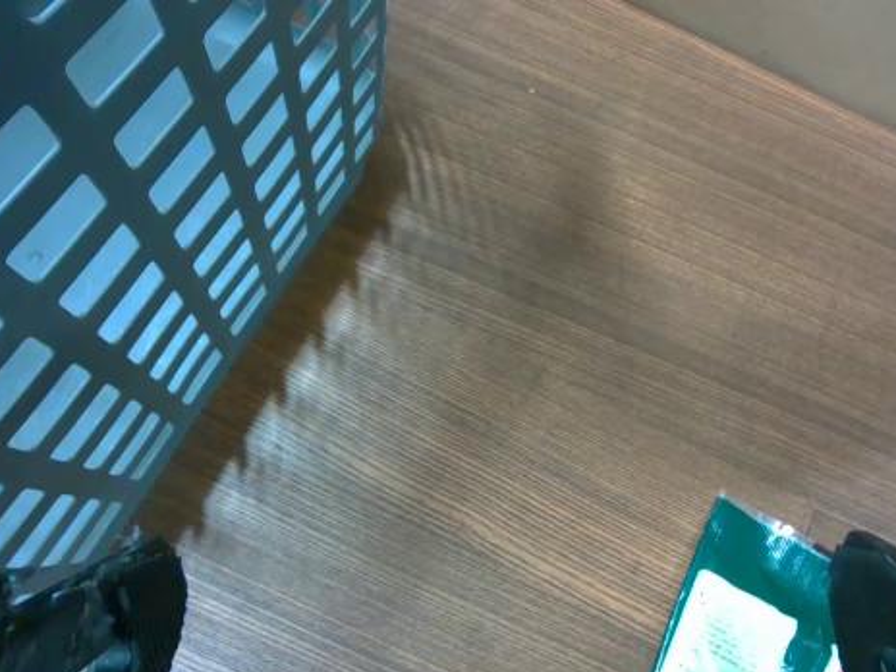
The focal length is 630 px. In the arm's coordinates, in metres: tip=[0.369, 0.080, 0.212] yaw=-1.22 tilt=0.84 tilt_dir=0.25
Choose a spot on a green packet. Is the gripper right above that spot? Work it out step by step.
Green packet: at (748, 644)
Where the gripper would land: (457, 587)
Error right in the image ≈ 0.141 m
Error up in the image ≈ -0.025 m
Image right, in the arm's axes = (cos(yaw), sin(yaw)) = (cos(-1.22), sin(-1.22)) = (0.344, -0.939)
Image up, in the arm's axes = (-sin(yaw), cos(yaw)) = (0.939, 0.344)
Move = error right × image right + error up × image up = 0.141 × (0.344, -0.939) + (-0.025) × (0.939, 0.344) = (0.025, -0.141) m
Goal = tip + move = (0.369, 0.080) + (0.025, -0.141) = (0.394, -0.061) m
Length of the move = √(0.025² + (-0.141)²) = 0.143 m
Lined up (within 0.02 m)? 0.143 ≥ 0.02, so no
